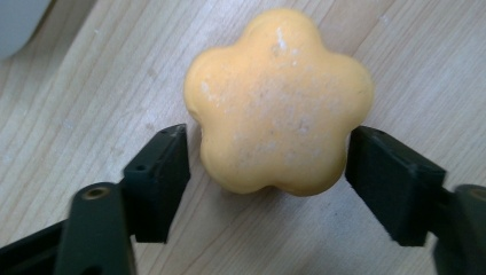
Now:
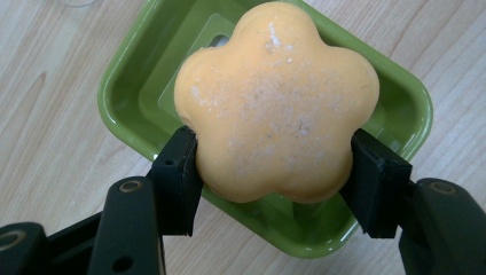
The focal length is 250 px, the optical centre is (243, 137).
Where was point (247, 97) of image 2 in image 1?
moved
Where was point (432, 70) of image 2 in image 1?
out of view
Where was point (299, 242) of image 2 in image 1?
out of view
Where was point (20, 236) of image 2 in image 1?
on the gripper
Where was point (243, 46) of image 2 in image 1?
moved
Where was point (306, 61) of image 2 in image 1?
moved
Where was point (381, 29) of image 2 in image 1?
out of view
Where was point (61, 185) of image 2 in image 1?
out of view
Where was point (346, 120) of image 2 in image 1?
moved
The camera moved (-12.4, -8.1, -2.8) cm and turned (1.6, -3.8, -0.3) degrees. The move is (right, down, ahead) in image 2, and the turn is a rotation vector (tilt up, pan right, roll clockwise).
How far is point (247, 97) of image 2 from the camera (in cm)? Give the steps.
In image 1: it moved, so can't triangulate
Estimated depth ≈ 6.3 cm
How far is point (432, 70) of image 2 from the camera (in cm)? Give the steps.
In image 1: out of view, so can't triangulate
Estimated depth ≈ 13.2 cm
